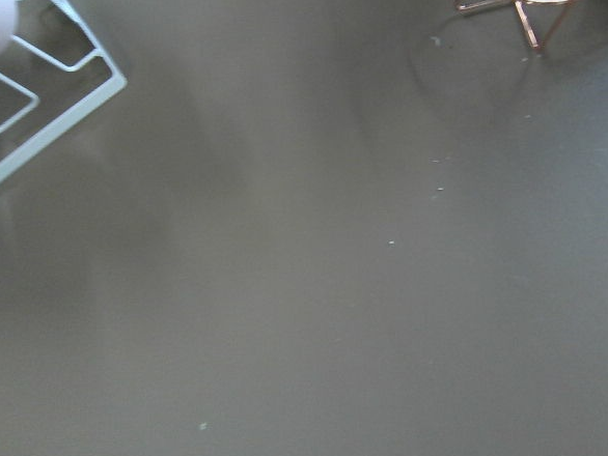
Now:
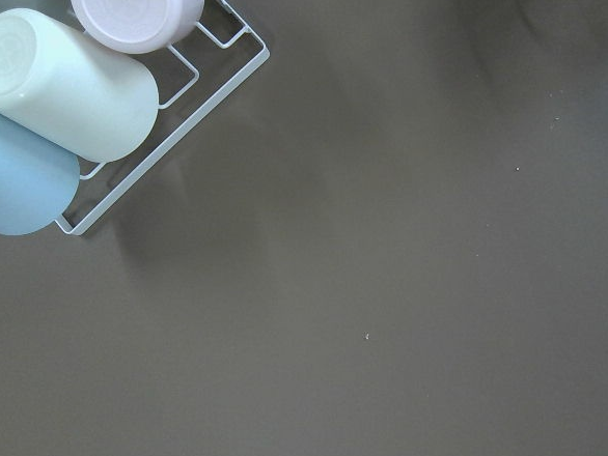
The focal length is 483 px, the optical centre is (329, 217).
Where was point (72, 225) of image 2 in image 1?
out of view
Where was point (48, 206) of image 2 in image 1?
out of view
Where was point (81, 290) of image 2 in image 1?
out of view
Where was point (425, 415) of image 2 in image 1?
out of view
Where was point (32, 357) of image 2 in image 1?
out of view
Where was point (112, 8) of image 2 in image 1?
out of view
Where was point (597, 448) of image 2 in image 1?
out of view
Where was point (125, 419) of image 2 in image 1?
out of view
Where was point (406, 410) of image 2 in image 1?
out of view
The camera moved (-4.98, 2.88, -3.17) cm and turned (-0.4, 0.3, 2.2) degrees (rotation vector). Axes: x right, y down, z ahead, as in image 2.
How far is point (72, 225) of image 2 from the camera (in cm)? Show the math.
Match in image 1: out of view, so can't triangulate
Estimated depth ≈ 41.4 cm
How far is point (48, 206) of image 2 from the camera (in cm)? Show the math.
Match in image 1: out of view, so can't triangulate
Estimated depth ≈ 31.3 cm
